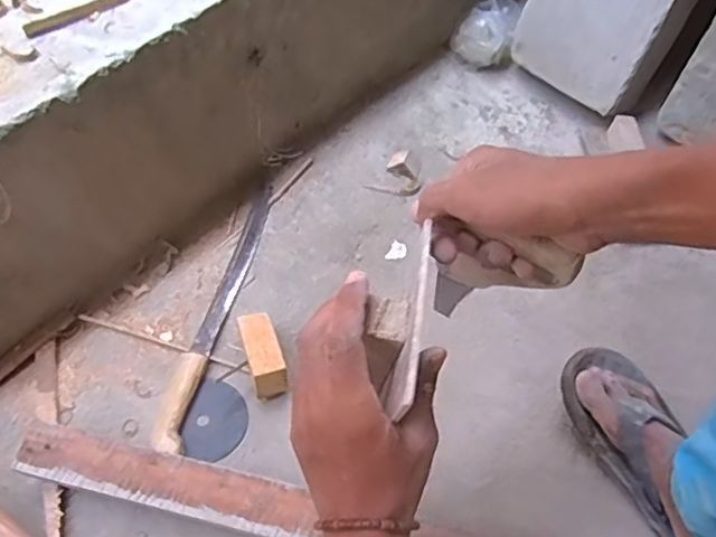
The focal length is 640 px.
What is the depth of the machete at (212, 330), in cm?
81.8
